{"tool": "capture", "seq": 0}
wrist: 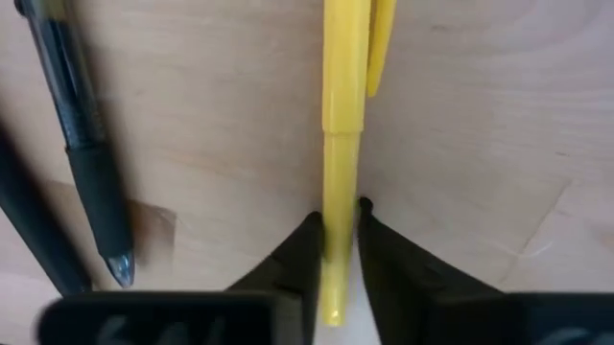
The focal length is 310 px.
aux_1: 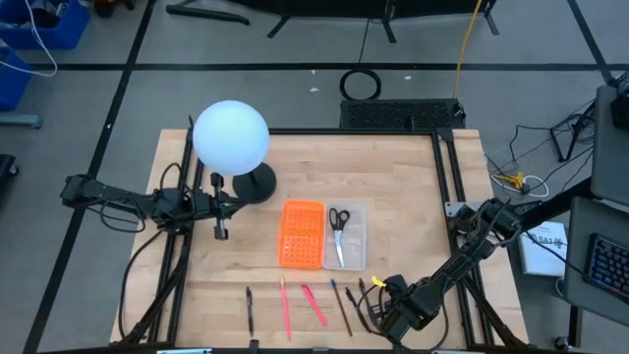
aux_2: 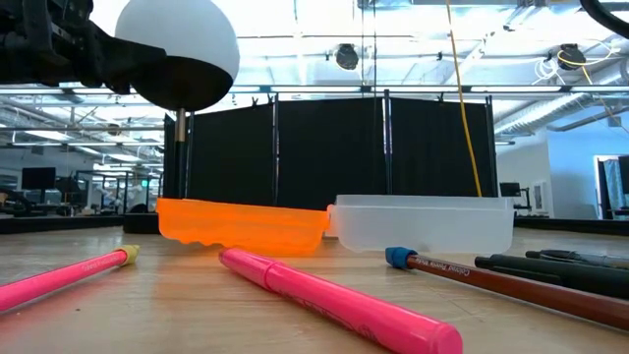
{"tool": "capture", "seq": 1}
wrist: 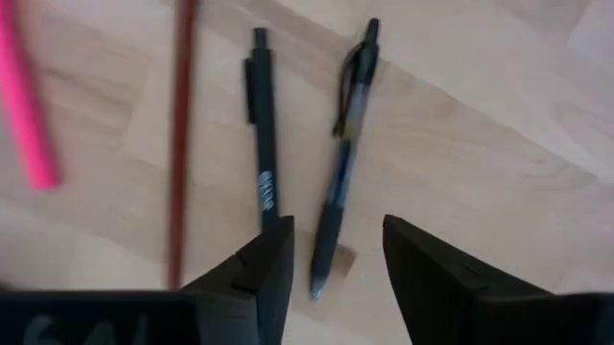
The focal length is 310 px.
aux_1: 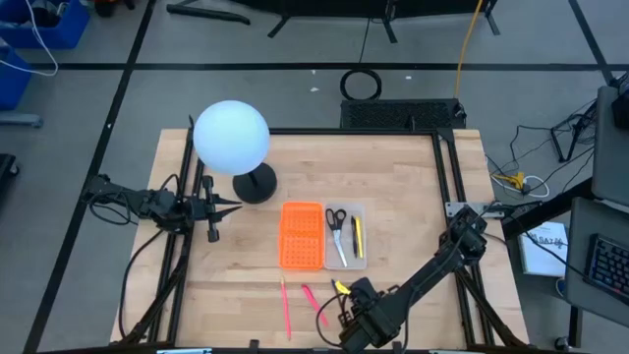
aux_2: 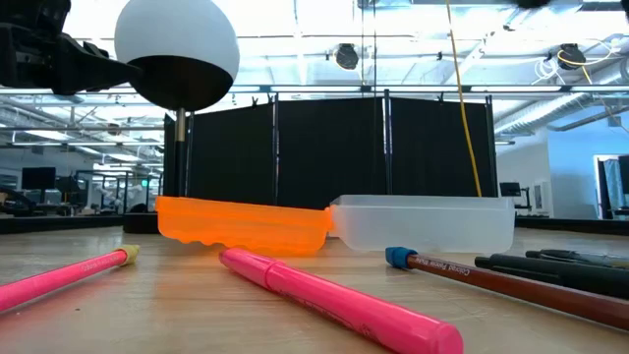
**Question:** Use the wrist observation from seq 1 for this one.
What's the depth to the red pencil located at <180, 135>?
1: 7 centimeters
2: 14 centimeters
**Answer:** 2

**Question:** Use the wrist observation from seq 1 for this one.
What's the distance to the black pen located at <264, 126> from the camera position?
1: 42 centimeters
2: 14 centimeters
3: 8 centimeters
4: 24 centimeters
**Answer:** 2

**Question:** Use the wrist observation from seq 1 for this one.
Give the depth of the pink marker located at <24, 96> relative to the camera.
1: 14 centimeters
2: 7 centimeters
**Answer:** 1

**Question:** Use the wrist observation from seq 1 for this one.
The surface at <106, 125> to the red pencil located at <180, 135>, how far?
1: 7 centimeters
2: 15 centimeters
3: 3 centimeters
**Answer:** 3

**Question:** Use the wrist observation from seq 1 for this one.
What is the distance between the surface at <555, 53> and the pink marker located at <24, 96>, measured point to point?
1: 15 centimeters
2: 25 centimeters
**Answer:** 2

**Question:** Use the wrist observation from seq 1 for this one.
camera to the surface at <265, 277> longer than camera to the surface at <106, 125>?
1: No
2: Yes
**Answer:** 1

